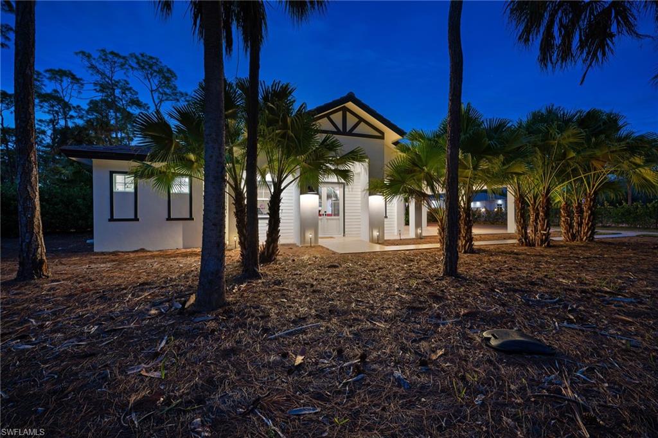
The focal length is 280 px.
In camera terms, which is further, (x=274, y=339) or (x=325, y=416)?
(x=274, y=339)

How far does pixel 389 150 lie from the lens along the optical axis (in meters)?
13.3

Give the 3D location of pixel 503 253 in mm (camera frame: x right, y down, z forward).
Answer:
(4983, 973, 7898)

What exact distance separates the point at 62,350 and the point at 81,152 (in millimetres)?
8643

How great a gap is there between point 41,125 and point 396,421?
103 feet

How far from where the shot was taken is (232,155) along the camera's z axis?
6.02 m

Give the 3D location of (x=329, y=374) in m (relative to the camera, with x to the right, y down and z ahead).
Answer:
(0.00, 1.23, 2.20)

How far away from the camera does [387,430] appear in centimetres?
163

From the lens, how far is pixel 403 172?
7.14 metres

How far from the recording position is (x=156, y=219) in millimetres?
9875

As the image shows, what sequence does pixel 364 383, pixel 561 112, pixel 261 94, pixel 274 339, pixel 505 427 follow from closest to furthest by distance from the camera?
pixel 505 427, pixel 364 383, pixel 274 339, pixel 261 94, pixel 561 112

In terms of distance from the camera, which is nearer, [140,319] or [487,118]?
[140,319]

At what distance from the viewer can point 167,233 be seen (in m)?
10.0

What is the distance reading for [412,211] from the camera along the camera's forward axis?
13.4 metres

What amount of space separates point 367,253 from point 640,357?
6048mm

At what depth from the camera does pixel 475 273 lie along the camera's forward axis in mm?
5285

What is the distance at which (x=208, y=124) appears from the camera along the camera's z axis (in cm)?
349

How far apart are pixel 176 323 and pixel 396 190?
5693 mm

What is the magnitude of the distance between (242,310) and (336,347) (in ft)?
4.85

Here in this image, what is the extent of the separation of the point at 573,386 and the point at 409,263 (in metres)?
4.53

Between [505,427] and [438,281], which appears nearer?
[505,427]

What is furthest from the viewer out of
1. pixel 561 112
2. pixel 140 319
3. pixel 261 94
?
pixel 561 112

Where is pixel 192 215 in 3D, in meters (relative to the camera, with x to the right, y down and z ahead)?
(-5.08, -0.14, 10.30)
